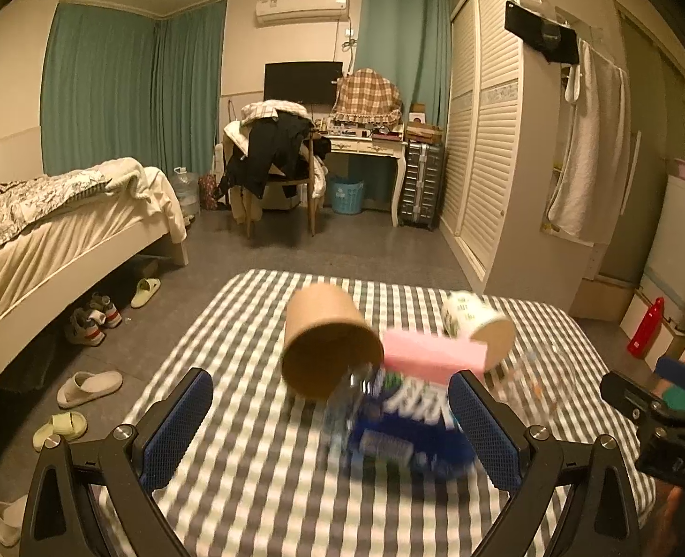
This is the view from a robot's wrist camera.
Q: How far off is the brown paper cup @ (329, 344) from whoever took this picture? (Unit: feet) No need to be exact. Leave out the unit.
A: 1
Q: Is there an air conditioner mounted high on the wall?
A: Yes, there is one near the top of the photo.
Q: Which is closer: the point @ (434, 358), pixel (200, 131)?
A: point @ (434, 358)
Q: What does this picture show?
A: It shows a gripper's two jaws over a checkered table holding paper cups, a pink block-shaped item and a clear plastic bottle with a blue label, with a bedroom behind.
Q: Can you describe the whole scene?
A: A table with a checkered cloth stands in the foreground, with cups and other items lying on it near a black gripper. Behind it is a lived-in bedroom with a bed and shoes on the left, and a desk and a chair piled with clothes at the back. Green curtains hang along the walls, and a white louvered wardrobe stands on the right.
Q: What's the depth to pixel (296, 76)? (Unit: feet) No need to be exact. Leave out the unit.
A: 7
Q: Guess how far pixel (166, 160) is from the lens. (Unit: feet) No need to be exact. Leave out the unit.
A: 9
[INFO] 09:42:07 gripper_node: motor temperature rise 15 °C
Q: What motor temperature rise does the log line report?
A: 15 °C
